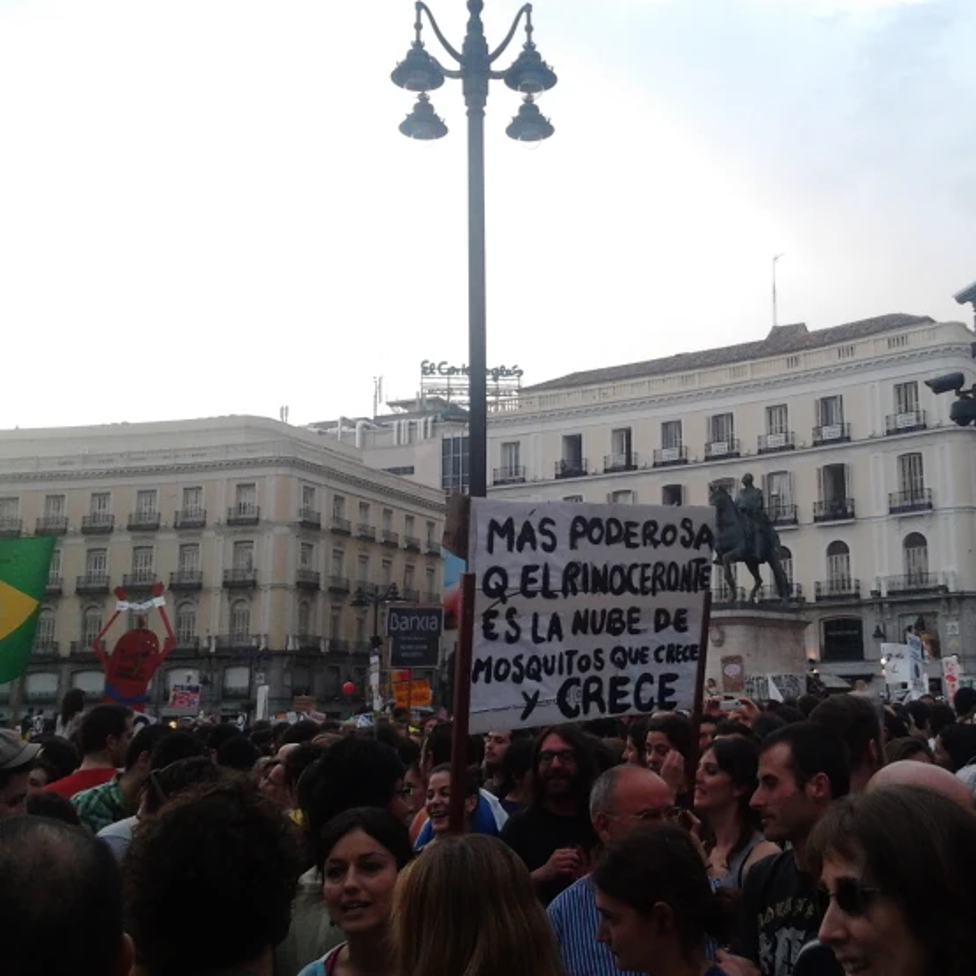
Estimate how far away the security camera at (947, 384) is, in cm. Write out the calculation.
Endpoints: (924, 383), (965, 383)
Real size ≈ 36.3 cm
Size in pixels = 965 − 924 = 41 px
Focal length ≈ 1290 px
Depth = focal length × real size ÷ size in pixels = 1290 × 36.3 ÷ 41 = 1142.1 cm
